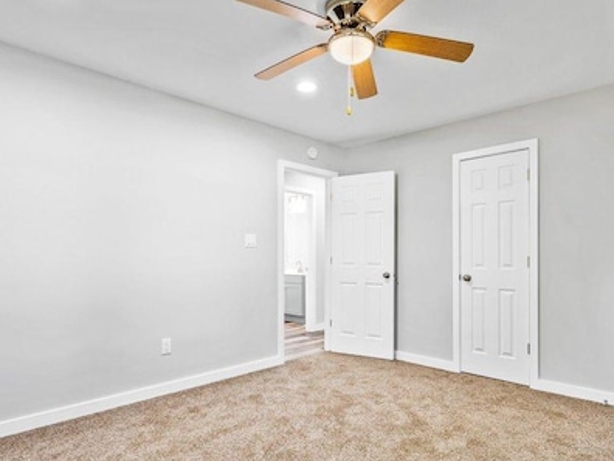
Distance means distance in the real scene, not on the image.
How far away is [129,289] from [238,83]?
1803 mm

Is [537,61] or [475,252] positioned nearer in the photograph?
[537,61]

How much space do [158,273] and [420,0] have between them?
2.67 m

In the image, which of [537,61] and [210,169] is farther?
[210,169]

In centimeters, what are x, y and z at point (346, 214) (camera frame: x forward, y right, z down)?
(484, 48, -17)

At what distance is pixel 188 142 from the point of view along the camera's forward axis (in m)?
3.68

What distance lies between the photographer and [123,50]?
9.33 feet

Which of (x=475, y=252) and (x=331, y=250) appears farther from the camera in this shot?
(x=331, y=250)

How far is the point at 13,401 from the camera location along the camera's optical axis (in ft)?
8.75

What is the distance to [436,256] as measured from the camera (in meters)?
4.21

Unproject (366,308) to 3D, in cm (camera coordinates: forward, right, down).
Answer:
(461, 69, 89)

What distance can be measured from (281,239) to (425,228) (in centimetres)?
152

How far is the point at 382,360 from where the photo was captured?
4.36 m

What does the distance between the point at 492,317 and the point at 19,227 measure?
12.5ft

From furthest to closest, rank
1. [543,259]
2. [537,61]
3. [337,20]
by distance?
[543,259] > [537,61] > [337,20]

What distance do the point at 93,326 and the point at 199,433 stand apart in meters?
1.14

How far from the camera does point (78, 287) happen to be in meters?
2.99

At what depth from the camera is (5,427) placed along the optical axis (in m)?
2.61

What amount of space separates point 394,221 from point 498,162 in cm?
121

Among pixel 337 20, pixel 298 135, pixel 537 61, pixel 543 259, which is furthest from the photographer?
pixel 298 135

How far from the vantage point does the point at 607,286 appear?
3.08 metres

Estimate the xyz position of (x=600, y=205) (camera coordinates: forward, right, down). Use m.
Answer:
(3.16, 2.31, -0.19)

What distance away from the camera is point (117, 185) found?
3243 millimetres
